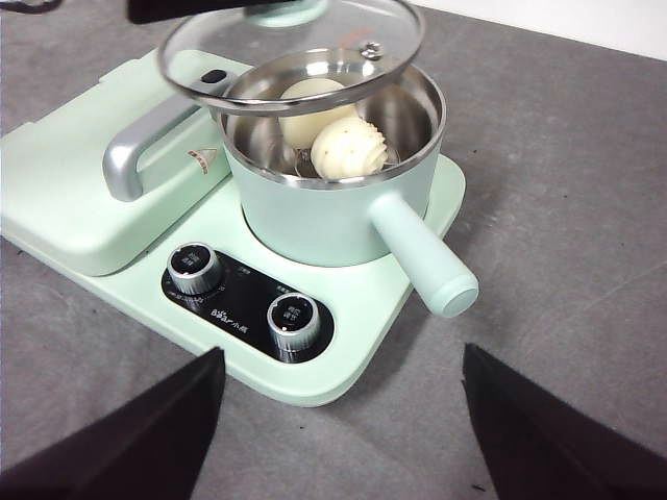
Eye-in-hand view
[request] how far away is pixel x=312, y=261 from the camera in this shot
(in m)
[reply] 0.341 m
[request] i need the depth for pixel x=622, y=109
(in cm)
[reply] 54.8 cm
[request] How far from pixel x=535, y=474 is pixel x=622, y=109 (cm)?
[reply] 58.4 cm
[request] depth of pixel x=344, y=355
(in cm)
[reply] 29.7 cm
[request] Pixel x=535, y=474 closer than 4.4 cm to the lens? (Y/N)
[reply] N
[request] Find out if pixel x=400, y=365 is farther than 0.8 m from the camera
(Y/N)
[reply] N
